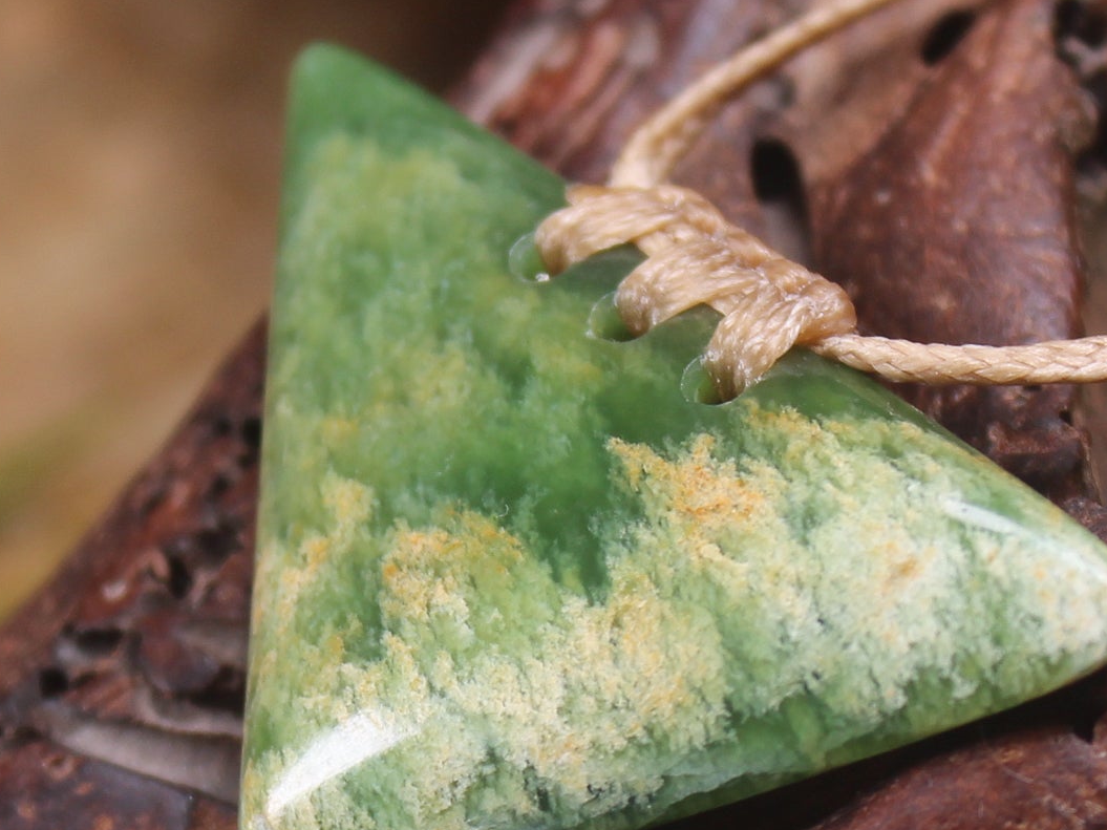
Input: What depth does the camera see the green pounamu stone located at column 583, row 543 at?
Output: 4.4 in
